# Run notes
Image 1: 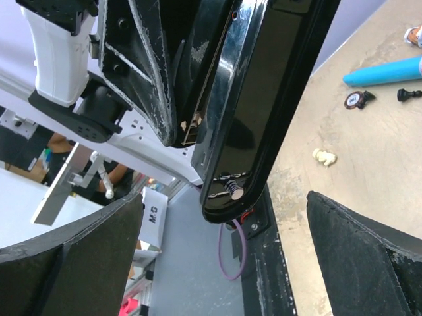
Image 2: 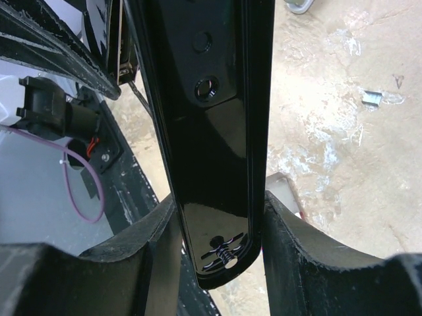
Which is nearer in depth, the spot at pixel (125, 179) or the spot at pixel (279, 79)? spot at pixel (279, 79)
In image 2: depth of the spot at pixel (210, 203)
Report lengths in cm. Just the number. 11.6
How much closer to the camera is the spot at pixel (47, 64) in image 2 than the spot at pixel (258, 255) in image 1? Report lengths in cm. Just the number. 39.3
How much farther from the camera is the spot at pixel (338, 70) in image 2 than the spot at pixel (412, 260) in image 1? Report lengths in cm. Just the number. 27.1
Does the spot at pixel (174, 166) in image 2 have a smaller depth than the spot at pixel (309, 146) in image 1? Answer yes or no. Yes.
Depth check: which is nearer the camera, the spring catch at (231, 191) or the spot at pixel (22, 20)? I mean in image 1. spring catch at (231, 191)
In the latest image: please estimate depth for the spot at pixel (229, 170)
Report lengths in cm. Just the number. 11.1
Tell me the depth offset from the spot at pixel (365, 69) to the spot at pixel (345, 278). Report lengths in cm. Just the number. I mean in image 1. -42.1
